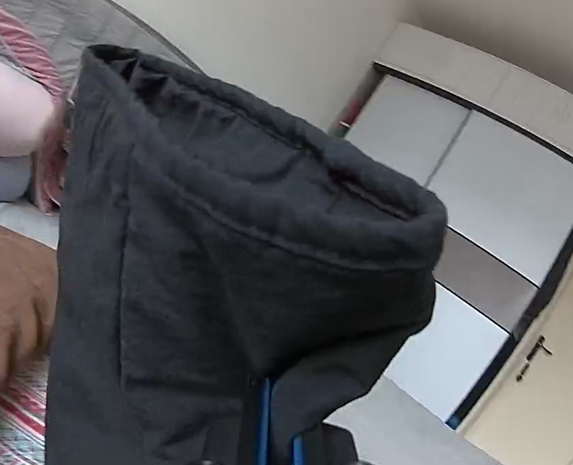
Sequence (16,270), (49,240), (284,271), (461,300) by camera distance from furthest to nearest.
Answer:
(461,300) > (49,240) > (16,270) > (284,271)

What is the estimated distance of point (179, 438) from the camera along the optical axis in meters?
0.11

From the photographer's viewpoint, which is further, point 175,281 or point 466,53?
point 466,53

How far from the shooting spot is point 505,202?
2.24m

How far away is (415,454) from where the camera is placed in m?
1.01

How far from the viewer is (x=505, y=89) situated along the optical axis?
7.859 feet

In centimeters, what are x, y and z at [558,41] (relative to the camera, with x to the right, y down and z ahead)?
(170.7, -127.5, 206.4)

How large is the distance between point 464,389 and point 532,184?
125.9cm

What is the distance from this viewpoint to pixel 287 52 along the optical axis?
2227mm

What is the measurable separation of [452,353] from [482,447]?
91.5cm

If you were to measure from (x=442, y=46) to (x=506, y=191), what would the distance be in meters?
1.19

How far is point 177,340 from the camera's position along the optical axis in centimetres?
10.9

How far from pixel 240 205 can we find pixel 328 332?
3.8 cm

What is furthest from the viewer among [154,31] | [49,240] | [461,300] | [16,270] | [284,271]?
[461,300]

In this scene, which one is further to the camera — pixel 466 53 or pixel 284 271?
pixel 466 53

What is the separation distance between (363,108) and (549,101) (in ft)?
4.35

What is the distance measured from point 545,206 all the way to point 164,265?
2.55m

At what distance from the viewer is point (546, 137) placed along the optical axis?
220.1cm

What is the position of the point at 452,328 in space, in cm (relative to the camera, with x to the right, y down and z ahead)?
(92.6, 51.4, 216.5)

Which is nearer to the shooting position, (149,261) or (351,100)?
(149,261)

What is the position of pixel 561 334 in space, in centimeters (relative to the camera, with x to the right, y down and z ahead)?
(184.9, 61.6, 231.7)

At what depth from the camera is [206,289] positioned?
0.339 feet

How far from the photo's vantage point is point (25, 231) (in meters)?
0.81
